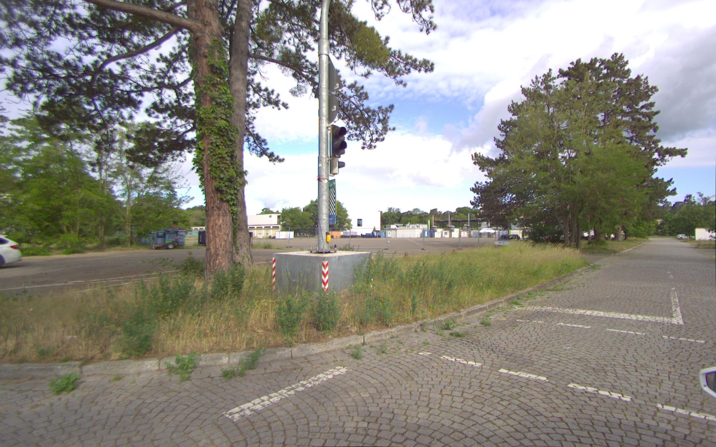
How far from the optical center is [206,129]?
8.43 metres

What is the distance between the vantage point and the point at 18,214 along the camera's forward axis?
22308 mm

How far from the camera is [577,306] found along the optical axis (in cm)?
756

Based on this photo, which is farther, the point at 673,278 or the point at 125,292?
the point at 673,278

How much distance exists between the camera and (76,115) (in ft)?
38.9

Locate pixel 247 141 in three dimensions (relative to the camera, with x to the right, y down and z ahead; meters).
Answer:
(-4.80, -3.45, 15.60)

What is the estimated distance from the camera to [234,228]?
32.8 feet

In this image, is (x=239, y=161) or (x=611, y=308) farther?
(x=239, y=161)

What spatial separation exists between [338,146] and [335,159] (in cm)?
29

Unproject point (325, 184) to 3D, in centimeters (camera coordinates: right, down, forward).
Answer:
(-70, -79, 721)

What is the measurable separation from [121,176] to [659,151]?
158 ft

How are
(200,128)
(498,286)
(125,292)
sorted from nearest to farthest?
(125,292) < (200,128) < (498,286)

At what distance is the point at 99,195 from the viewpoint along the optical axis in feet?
74.3

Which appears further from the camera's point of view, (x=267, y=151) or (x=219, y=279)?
(x=267, y=151)

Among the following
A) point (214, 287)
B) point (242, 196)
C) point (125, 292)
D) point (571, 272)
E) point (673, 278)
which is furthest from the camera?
point (571, 272)

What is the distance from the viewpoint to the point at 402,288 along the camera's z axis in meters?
7.19

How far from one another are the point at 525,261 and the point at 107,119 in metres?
15.0

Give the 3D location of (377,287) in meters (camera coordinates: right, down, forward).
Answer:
(0.33, 1.14, 7.06)

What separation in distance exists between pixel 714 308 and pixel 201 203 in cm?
1087

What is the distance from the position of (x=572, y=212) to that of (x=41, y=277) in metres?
33.7

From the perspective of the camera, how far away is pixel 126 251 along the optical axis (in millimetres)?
21709

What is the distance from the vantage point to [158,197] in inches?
1018

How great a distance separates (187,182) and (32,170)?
10.1 metres
